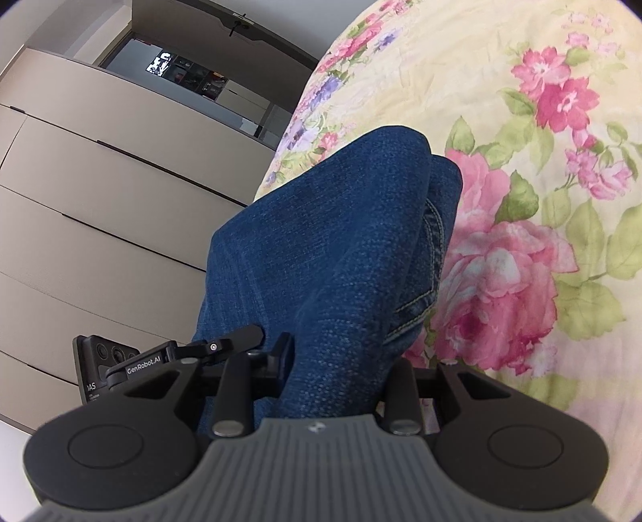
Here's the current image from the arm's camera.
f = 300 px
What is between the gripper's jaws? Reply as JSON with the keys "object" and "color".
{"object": "folded denim fabric", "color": "blue"}

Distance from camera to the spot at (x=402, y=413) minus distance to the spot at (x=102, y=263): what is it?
Around -49.2 inches

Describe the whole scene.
A black and grey gripper is at a folded piece of blue denim, with a bed covered in pink-flowered fabric on the right. On the left are pale, flat-fronted panels that look like drawers or cabinets. The view is tilted, and a dark opening shows near the top left.

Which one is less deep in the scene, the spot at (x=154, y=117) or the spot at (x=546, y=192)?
The spot at (x=546, y=192)

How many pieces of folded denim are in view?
Just one

